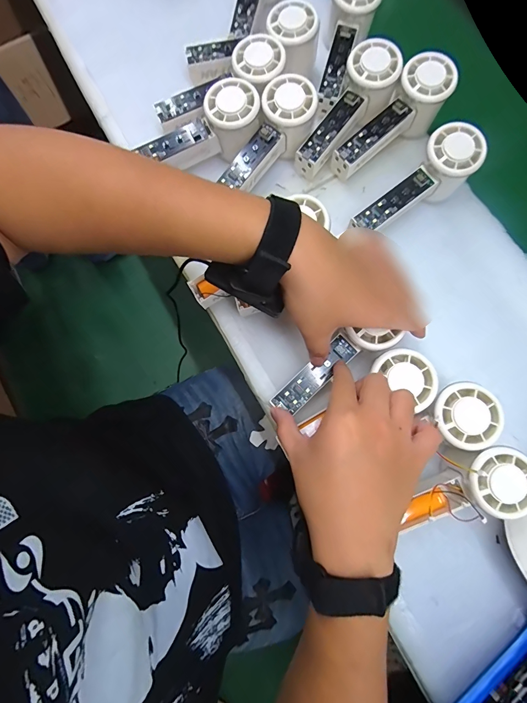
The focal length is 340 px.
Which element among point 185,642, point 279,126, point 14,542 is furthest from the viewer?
point 279,126

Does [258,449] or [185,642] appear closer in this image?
[185,642]

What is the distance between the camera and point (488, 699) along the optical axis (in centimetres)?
28.5

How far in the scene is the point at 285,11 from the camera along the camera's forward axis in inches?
14.55

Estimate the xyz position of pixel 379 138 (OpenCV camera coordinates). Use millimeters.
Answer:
(127, -233, 370)

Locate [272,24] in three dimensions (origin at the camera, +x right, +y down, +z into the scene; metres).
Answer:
(0.009, -0.359, 0.372)

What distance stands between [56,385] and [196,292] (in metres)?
0.923

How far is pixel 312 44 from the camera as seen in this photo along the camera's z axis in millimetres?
389

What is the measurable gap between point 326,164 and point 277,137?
0.072 metres

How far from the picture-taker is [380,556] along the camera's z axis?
0.713 ft

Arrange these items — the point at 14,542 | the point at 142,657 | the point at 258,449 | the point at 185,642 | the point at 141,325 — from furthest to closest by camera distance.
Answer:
1. the point at 141,325
2. the point at 258,449
3. the point at 185,642
4. the point at 142,657
5. the point at 14,542

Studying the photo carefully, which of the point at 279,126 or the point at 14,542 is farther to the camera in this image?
the point at 279,126

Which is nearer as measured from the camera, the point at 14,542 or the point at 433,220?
the point at 14,542

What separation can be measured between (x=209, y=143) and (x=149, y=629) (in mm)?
455

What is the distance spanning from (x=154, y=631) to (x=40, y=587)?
0.386 ft

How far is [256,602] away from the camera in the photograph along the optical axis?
18.20 inches

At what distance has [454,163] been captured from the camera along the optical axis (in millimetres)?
345

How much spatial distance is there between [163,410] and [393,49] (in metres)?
0.519

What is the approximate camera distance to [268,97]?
0.351 m

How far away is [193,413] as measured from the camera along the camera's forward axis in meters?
0.489

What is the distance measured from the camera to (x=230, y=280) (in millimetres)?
263

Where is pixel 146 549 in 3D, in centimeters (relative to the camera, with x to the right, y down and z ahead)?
(-10.6, 17.9, 30.6)

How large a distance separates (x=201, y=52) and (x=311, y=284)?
0.349 meters
